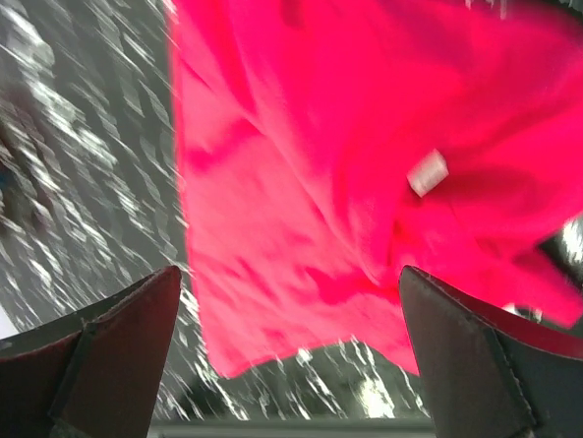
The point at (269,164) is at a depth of three hundred millimetres.
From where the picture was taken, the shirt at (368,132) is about two hundred forty-four millimetres away.
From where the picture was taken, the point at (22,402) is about sixty-two millimetres away.
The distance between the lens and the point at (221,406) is five hundred three millimetres.
